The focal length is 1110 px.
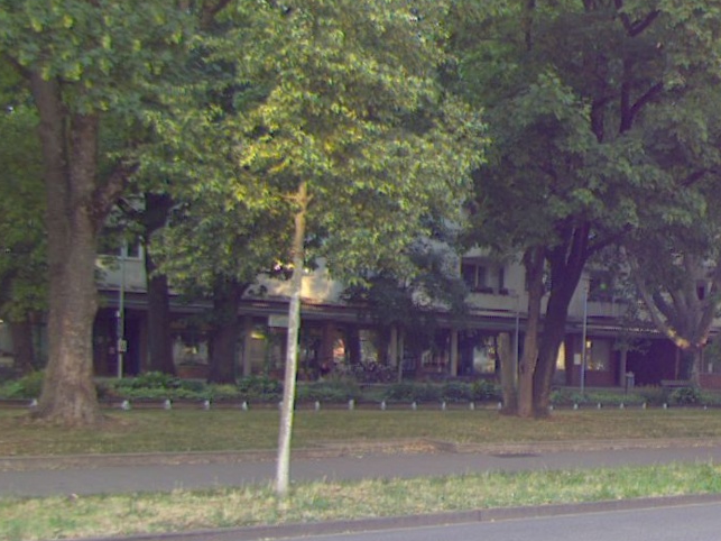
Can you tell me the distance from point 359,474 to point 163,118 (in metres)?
5.24

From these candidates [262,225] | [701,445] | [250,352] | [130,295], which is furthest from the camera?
[250,352]

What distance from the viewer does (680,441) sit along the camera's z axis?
2113 centimetres

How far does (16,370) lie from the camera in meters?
35.0

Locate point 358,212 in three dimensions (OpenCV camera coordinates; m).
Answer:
(0.01, -0.57, 11.98)

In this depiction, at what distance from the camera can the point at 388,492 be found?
42.8 ft

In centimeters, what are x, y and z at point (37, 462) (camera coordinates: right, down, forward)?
(-416, 248, 1579)

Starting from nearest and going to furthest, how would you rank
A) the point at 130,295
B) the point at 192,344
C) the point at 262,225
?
the point at 262,225 < the point at 130,295 < the point at 192,344

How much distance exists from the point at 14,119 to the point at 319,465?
12.3m

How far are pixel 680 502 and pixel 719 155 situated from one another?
6.18 meters

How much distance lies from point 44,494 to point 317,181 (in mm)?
4580

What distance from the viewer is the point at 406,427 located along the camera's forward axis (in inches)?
797

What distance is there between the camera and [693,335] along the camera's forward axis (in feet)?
167

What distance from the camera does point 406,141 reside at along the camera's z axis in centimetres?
1216

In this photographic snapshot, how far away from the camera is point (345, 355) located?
62.7 m

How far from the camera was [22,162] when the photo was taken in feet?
68.4

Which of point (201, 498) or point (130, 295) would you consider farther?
point (130, 295)

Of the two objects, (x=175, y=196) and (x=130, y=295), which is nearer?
(x=175, y=196)

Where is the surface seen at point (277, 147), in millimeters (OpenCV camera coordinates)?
(-802, -1219, 12280)

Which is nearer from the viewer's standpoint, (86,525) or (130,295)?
(86,525)

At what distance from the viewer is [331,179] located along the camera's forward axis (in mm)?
11833

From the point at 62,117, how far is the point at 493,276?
46.4 meters

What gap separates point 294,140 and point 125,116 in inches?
80.9
